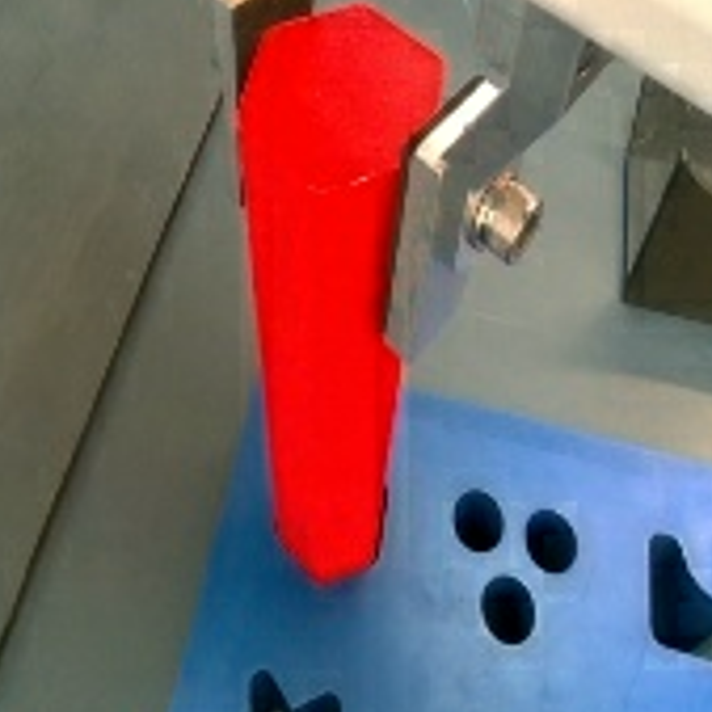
the surface at [111, 6] → the surface at [499, 457] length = 11.0 in
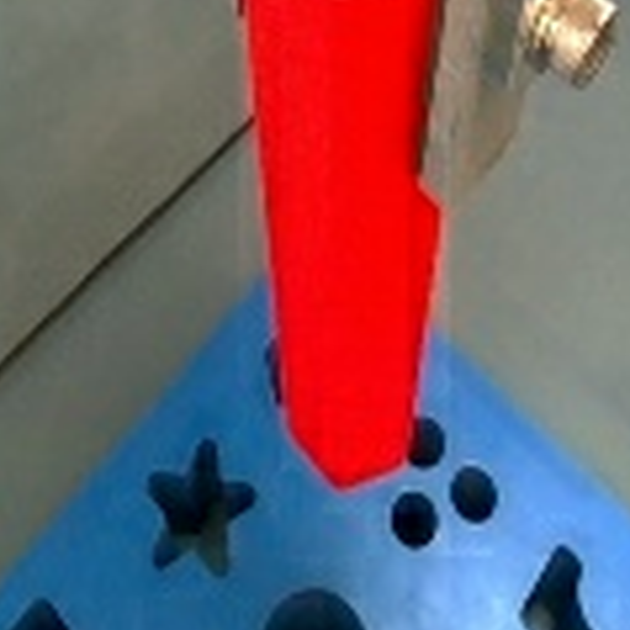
the surface at [256, 627] → the surface at [526, 394] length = 6.8 in
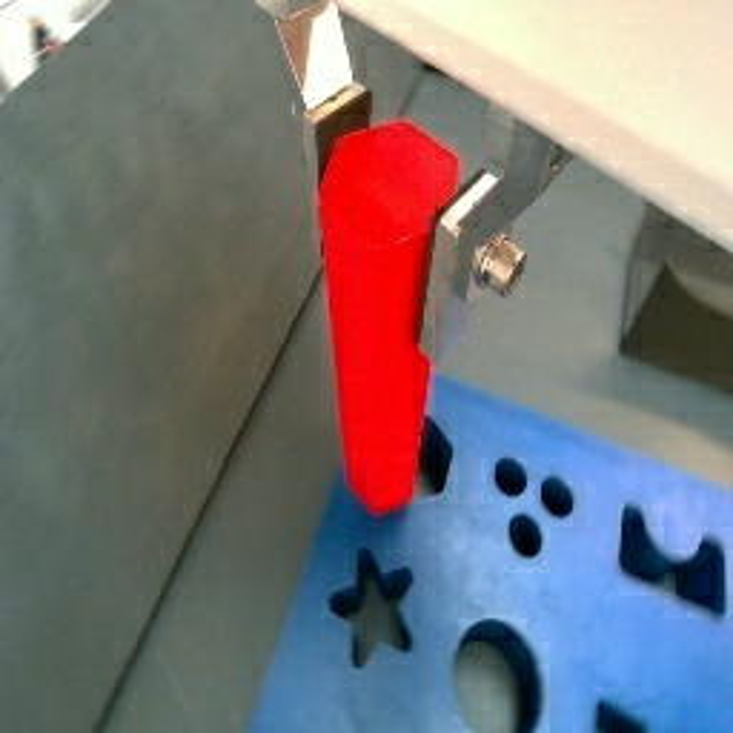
the surface at [307, 345] → the surface at [273, 694] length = 8.1 in
